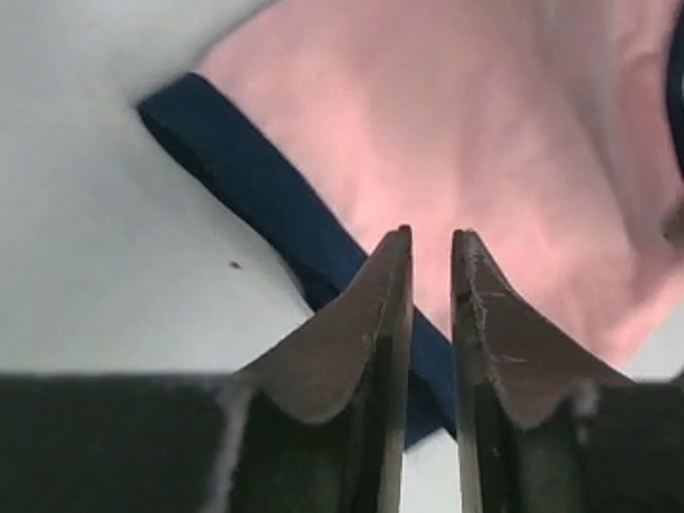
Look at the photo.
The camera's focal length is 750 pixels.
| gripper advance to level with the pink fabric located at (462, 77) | 87 millimeters |
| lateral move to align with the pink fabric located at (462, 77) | right by 10 millimeters |
